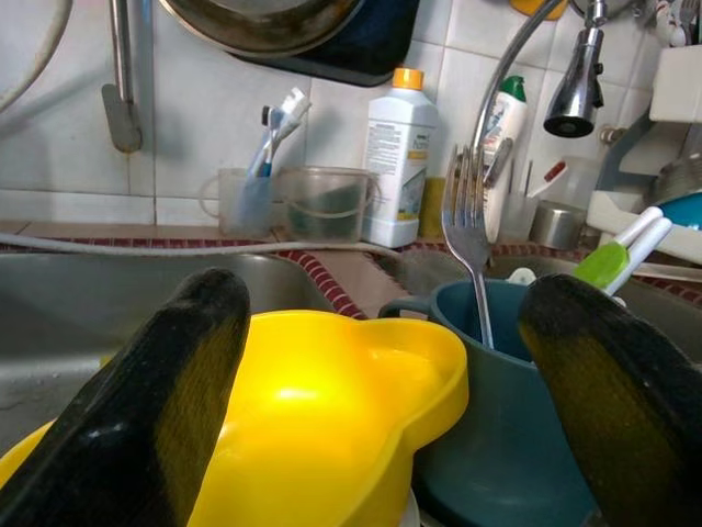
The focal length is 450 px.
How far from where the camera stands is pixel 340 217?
52.6cm

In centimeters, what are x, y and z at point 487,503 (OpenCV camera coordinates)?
(4.9, 9.1, 16.3)

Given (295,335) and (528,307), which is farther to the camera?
(295,335)

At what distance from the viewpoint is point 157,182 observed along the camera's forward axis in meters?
0.549

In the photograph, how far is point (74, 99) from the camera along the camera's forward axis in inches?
19.15

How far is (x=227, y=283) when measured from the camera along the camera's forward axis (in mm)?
95

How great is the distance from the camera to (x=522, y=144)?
28.77 inches

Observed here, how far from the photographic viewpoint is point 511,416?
0.497 feet

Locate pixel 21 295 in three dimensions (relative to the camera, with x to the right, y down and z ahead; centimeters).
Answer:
(-35.0, 3.8, 45.4)

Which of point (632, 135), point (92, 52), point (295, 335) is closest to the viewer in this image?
point (295, 335)

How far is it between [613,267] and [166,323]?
193mm

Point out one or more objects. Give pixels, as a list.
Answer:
- bowl (318, 407)

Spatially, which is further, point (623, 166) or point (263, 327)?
point (623, 166)

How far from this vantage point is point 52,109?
482 millimetres

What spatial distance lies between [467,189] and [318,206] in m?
0.304

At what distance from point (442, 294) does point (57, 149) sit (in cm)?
50.2

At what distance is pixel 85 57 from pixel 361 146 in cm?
34.6

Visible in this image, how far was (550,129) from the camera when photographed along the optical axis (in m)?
0.490
